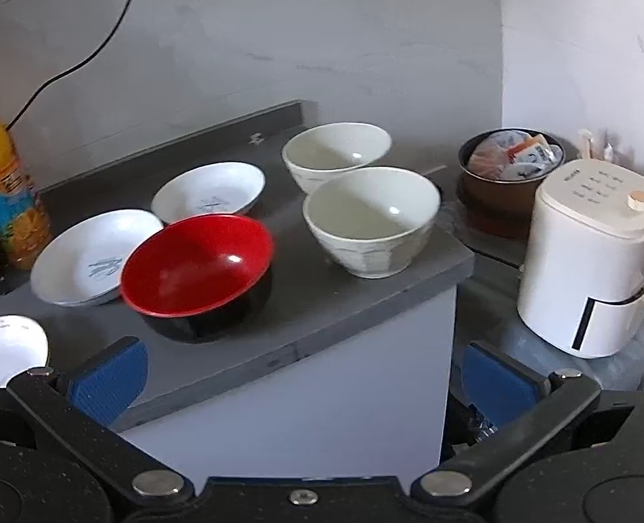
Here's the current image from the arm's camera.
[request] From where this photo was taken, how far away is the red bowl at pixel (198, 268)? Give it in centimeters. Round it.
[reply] 56
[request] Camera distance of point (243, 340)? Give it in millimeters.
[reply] 505
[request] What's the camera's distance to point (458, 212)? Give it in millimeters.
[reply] 1030
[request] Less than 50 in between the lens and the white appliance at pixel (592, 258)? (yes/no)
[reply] yes
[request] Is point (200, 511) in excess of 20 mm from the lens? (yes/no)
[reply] yes
